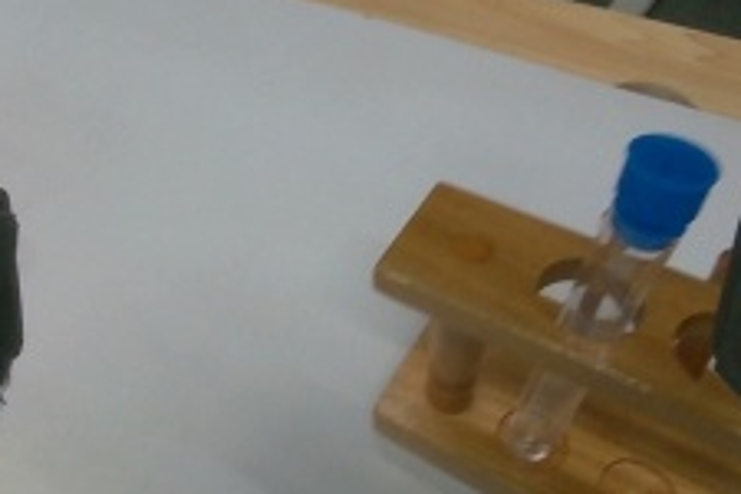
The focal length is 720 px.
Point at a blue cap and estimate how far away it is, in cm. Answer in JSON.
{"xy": [670, 176], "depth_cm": 13.0}
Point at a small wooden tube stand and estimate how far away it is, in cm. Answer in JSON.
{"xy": [673, 485], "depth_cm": 19.5}
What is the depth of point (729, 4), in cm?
146.1
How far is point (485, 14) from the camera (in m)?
0.433
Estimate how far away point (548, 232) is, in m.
0.173
